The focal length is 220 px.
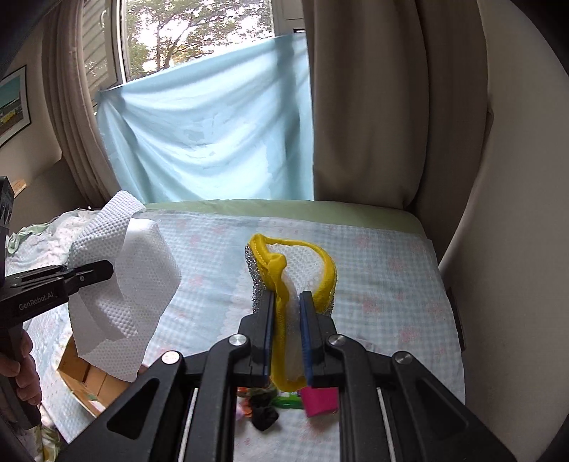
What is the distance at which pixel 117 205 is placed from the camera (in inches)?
6.90

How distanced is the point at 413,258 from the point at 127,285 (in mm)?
621

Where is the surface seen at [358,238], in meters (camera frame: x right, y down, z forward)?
(0.211, -0.014, 0.604)

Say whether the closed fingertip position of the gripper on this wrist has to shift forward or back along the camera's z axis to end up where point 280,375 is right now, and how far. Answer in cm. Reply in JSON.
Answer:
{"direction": "back", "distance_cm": 2.4}

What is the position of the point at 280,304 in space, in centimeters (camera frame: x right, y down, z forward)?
(-0.2, 3.1, 10.8)

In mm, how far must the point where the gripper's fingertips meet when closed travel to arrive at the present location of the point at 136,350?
161

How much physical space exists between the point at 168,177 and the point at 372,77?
110.3cm

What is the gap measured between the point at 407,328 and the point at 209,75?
110.5 cm

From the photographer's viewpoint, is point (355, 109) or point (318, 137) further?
point (318, 137)

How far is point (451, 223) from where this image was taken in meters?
0.623

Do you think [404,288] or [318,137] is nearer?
[404,288]

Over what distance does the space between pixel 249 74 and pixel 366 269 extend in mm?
830

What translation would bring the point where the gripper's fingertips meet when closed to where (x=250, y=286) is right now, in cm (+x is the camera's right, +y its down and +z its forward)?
(-8.7, 7.1, 40.2)

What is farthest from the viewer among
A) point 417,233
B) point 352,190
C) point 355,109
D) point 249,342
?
point 352,190

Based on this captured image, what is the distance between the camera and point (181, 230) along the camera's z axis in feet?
2.359

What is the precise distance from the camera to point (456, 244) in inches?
24.37

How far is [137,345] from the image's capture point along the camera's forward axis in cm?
15.5

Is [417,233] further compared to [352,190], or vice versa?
[352,190]

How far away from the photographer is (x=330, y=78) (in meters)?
0.479

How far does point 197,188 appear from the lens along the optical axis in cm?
109.0

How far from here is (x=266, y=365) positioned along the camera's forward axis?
0.068 meters

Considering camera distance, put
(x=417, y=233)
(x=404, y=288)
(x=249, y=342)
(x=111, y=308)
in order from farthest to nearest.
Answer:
(x=417, y=233) > (x=404, y=288) > (x=111, y=308) > (x=249, y=342)

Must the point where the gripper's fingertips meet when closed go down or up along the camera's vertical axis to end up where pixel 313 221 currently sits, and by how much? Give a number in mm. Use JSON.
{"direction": "up", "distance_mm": 106}

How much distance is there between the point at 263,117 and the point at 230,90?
0.192 m

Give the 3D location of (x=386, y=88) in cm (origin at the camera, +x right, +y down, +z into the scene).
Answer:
(27.5, -42.0, 43.5)

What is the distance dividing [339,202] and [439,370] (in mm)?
624

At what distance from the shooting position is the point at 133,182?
3.757ft
